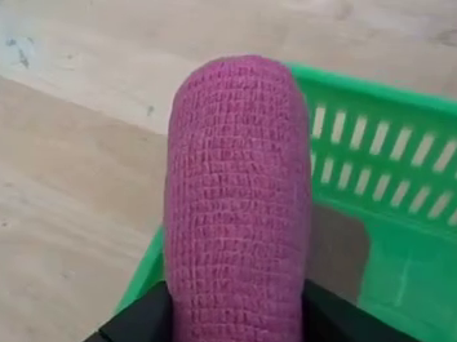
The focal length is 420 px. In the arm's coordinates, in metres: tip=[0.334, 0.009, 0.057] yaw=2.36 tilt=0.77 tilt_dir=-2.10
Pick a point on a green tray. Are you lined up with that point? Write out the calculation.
Green tray: pixel (447, 208)
Going straight down, the gripper lands at: (232, 296)
Gap right in the image ≈ 0.073 m
Gap up in the image ≈ 0.039 m
Image right, in the arm's axes = (cos(yaw), sin(yaw)) = (cos(2.36), sin(2.36)) = (-0.710, 0.704)
Image up, in the arm's axes = (-sin(yaw), cos(yaw)) = (-0.704, -0.710)
Move = gap right × image right + gap up × image up = 0.073 × (-0.710, 0.704) + 0.039 × (-0.704, -0.710) = (-0.079, 0.024) m
Goal = tip + move = (0.334, 0.009) + (-0.079, 0.024) = (0.255, 0.033) m
Distance to move = √((-0.079)² + 0.024²) = 0.083 m
Lined up (within 0.02 m)? 0.083 ≥ 0.02, so no
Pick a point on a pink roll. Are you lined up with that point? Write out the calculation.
Pink roll: pixel (238, 235)
Going straight down, the gripper lands at: (232, 296)
Gap right in the image ≈ 0.005 m
Gap up in the image ≈ 0.006 m
Image right, in the arm's axes = (cos(yaw), sin(yaw)) = (cos(2.36), sin(2.36)) = (-0.710, 0.704)
Image up, in the arm's axes = (-sin(yaw), cos(yaw)) = (-0.704, -0.710)
Move = gap right × image right + gap up × image up = 0.005 × (-0.710, 0.704) + 0.006 × (-0.704, -0.710) = (-0.008, -0.001) m
Goal = tip + move = (0.334, 0.009) + (-0.008, -0.001) = (0.326, 0.008) m
Distance to move = √((-0.008)² + (-0.001)²) = 0.008 m
Lined up (within 0.02 m)? 0.008 < 0.02, so yes
